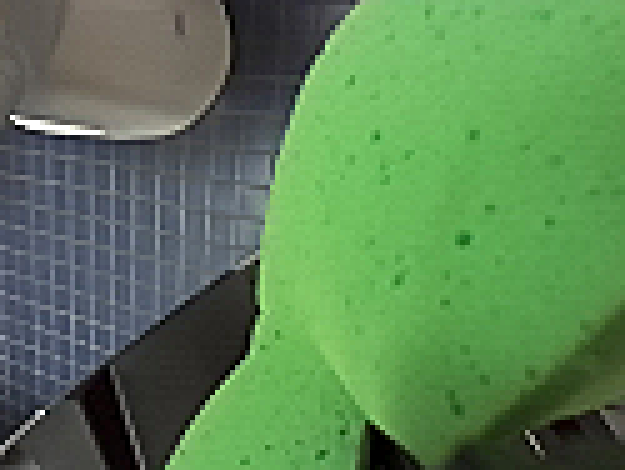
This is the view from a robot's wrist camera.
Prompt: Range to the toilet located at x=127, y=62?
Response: About 51.4 cm.

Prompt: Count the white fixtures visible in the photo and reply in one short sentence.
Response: There is one white fixture.

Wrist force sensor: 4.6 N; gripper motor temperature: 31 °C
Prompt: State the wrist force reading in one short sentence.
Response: The wrist force sensor reads 4.6 N.

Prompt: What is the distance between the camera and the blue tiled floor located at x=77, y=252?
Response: About 84.2 cm.

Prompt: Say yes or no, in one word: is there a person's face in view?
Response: No

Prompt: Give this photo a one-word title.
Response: Bathroom

